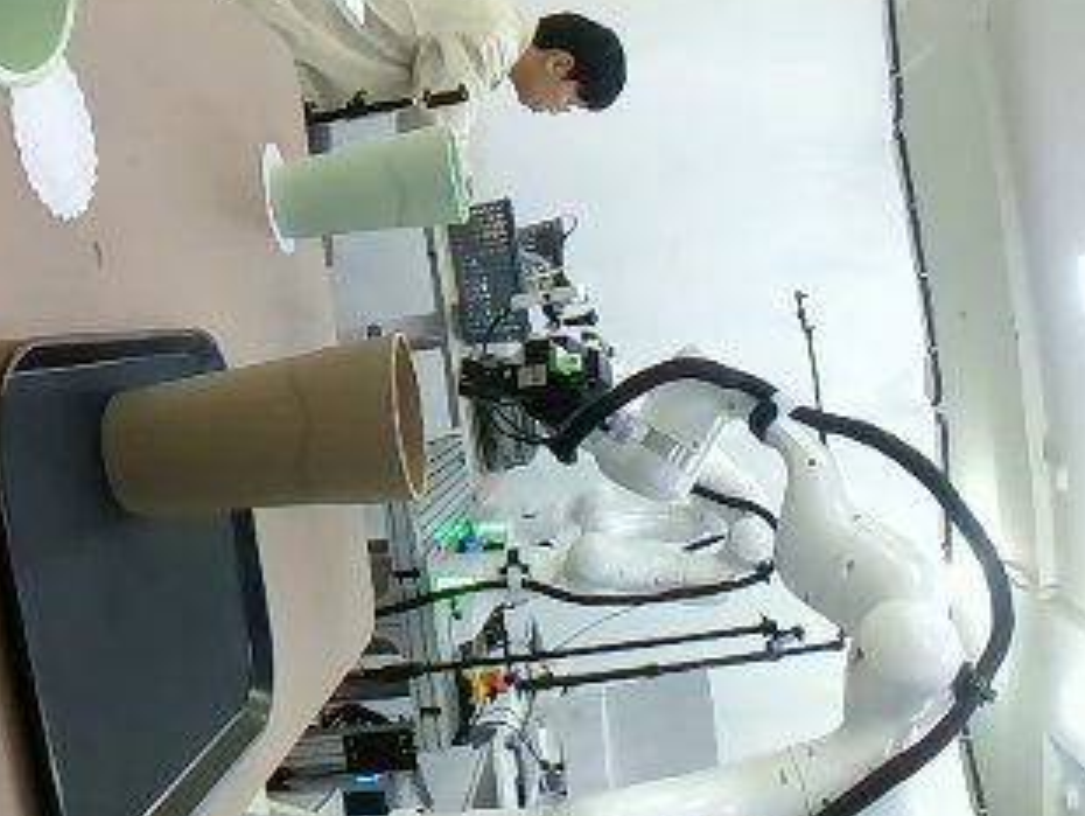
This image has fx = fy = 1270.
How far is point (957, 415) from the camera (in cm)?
400.0
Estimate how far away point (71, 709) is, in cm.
56.6
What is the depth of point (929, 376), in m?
3.675
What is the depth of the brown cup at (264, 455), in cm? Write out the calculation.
True size ≈ 6.9 cm
Edges: (255, 366), (270, 505)
Apparent size = √((270 - 255)² + (505 - 366)²) = 140 px
Depth = focal length · true size / apparent size = 1270 · 6.9 / 140 = 62.6 cm
